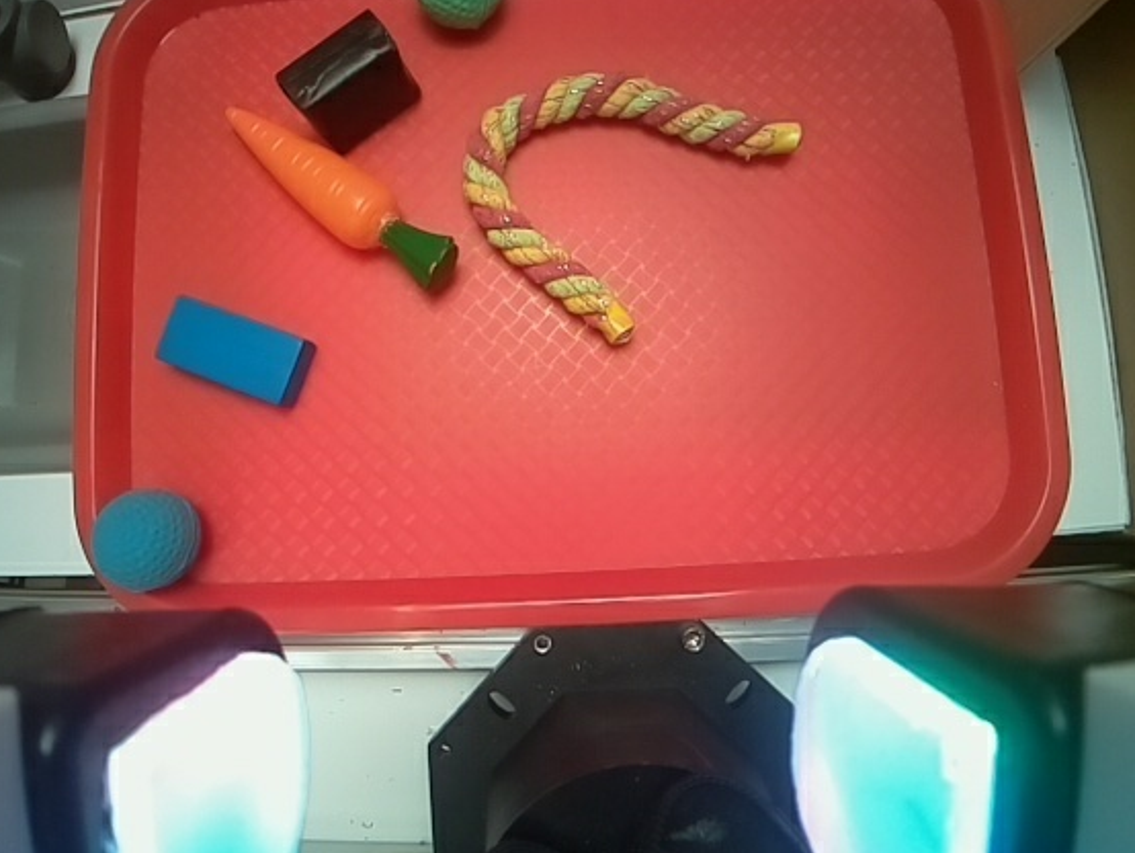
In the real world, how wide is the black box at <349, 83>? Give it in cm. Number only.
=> 4.6
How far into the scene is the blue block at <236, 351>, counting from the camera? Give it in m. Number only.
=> 0.279
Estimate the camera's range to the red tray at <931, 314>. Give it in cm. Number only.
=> 28.4
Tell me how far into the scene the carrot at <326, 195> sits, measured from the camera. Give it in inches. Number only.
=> 11.0
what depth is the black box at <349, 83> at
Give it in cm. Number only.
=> 26.7
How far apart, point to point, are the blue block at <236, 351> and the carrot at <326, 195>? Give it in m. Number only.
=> 0.075
